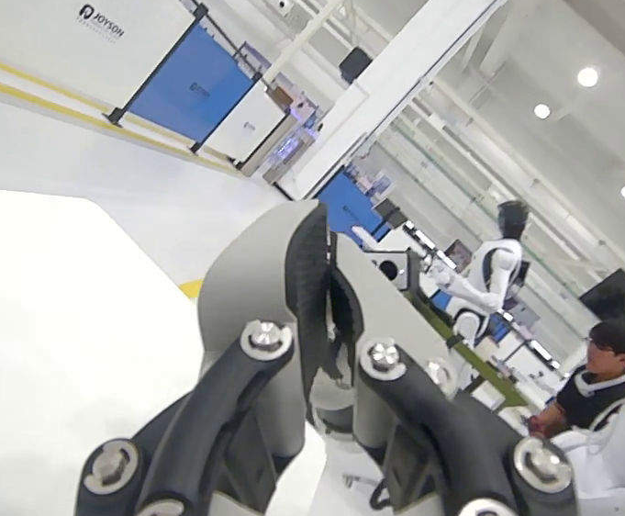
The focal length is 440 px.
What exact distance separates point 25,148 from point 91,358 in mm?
2089

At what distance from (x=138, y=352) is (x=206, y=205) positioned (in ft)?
10.600

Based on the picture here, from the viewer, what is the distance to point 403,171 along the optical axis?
6.793m

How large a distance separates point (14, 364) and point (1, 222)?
229 mm

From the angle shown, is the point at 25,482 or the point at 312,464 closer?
the point at 25,482

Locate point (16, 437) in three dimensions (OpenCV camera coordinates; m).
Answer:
(-0.243, 0.148, 0.370)

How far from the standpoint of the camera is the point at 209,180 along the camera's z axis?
14.520 ft

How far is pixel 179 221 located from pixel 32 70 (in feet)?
4.093

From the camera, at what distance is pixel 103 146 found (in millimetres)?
2976

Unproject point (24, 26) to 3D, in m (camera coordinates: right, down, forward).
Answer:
(-1.591, -1.276, 2.397)

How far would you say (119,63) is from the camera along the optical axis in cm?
315.2

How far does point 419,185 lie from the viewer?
676.9cm

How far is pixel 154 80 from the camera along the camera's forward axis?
3563 mm

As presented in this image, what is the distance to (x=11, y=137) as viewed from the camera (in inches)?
83.55

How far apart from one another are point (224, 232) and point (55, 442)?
3193 mm

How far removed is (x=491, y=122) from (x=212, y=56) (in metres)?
4.389

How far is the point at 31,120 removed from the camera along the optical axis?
2.410 m

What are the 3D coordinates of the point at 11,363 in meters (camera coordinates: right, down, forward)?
(-0.282, 0.098, 0.422)

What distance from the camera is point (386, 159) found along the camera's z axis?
681.0cm
